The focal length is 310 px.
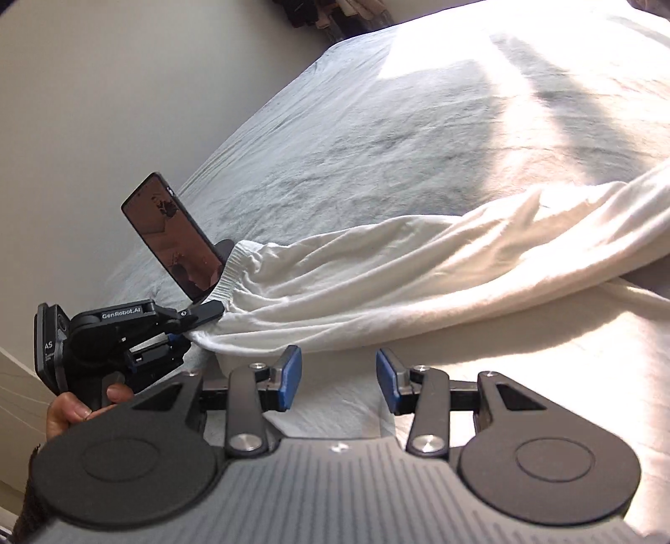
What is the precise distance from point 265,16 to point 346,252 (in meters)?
2.434

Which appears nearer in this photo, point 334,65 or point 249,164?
point 249,164

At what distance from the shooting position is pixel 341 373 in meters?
0.179

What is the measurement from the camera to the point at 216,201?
59.4 cm

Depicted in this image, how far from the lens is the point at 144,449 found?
0.155 ft

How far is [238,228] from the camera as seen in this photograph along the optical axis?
1.408 feet

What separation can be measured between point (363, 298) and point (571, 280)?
0.398 ft

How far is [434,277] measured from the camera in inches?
6.48

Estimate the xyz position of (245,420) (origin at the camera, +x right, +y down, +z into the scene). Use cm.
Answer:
(-2.1, 3.3, 6.5)

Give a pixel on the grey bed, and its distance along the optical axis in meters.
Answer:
(377, 147), 0.355 meters

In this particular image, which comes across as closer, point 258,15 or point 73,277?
point 73,277

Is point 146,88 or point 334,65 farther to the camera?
point 146,88

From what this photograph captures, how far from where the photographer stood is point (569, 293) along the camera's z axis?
0.431ft

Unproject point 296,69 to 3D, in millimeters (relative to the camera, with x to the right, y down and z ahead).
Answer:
(-297, -1531, 1909)

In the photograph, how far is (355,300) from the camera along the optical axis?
0.620 feet

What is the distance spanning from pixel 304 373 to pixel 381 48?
3.447ft

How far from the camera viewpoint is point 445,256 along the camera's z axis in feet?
0.568

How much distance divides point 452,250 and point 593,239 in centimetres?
9.3
